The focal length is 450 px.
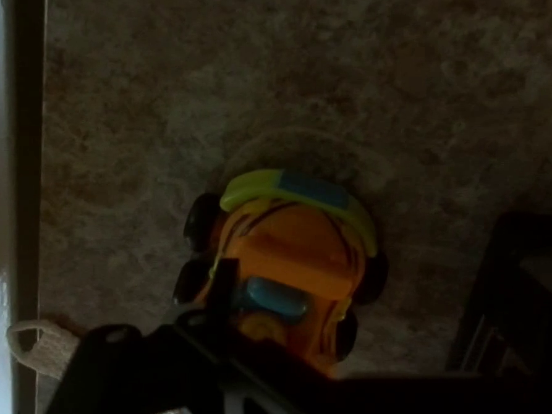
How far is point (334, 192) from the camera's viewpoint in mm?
197

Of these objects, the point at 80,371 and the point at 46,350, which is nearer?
the point at 80,371

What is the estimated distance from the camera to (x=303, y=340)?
0.202 meters

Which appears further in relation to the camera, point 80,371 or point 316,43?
point 316,43

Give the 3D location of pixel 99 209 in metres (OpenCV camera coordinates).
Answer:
(-0.095, 0.002, 0.245)

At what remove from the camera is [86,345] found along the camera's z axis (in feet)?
0.344

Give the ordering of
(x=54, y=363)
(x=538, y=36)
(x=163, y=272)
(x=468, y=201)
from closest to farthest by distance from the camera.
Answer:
(x=538, y=36), (x=468, y=201), (x=163, y=272), (x=54, y=363)

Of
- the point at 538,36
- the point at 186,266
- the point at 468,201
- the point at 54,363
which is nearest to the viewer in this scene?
the point at 538,36

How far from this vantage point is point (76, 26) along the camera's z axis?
201 mm

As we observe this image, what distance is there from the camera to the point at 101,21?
198 millimetres

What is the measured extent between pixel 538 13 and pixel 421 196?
86 millimetres

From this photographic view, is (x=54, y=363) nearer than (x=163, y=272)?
No

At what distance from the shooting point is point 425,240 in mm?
226

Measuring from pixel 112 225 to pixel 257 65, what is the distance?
0.393 feet

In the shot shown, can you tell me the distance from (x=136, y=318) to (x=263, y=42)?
181mm

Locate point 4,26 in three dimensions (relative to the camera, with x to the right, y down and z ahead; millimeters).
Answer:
(-150, -100, 253)

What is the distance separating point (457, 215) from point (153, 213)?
15.3 cm

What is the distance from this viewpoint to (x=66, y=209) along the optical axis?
0.248 m

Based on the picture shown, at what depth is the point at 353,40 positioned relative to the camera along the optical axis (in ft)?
0.612

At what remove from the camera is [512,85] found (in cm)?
18.6

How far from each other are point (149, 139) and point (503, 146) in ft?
0.533

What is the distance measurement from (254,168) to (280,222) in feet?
0.164

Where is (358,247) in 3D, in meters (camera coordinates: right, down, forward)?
(0.034, 0.017, 0.188)
